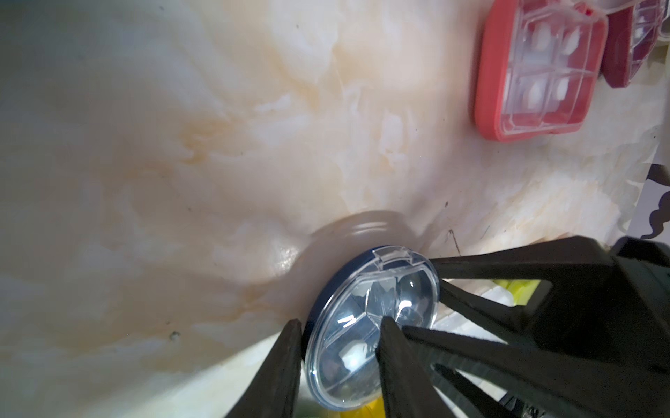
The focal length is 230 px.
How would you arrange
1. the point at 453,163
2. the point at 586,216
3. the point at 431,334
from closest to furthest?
the point at 431,334 < the point at 453,163 < the point at 586,216

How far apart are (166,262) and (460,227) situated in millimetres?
153

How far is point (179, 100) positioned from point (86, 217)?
37mm

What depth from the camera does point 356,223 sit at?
0.11m

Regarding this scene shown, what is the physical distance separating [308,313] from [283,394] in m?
0.04

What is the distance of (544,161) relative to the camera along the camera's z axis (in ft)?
0.62

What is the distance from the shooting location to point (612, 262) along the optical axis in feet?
0.32

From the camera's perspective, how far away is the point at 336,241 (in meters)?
0.10

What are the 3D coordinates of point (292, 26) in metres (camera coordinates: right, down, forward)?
(-0.013, -0.053, 0.074)

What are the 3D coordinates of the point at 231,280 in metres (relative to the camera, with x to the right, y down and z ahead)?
(-0.037, 0.026, 0.084)

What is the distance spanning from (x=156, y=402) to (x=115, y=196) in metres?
0.07

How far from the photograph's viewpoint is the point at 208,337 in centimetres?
8.4

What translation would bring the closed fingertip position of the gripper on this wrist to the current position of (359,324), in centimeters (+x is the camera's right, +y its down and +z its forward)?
(1.1, 0.0, 0.9)

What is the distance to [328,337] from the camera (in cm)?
9.7

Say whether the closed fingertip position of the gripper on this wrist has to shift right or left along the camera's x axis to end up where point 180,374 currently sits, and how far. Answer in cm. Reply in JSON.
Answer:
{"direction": "left", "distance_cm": 5.5}

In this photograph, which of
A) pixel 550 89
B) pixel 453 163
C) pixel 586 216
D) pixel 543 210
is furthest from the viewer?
pixel 586 216

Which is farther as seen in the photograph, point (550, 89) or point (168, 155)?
point (550, 89)

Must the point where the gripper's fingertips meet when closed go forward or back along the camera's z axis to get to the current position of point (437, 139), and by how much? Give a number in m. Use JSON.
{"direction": "forward", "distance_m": 0.024}

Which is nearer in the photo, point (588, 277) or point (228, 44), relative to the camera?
point (228, 44)

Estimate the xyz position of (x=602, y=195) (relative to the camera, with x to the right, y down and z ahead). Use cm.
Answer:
(33.8, -0.9, 29.6)

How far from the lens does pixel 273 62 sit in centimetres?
7.3

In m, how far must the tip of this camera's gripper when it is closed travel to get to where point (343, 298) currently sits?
0.01

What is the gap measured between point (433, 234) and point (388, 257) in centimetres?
4.5

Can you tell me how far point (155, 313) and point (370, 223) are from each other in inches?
3.34

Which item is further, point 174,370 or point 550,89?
point 550,89

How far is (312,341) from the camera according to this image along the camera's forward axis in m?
0.09

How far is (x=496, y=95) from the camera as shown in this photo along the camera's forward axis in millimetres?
112
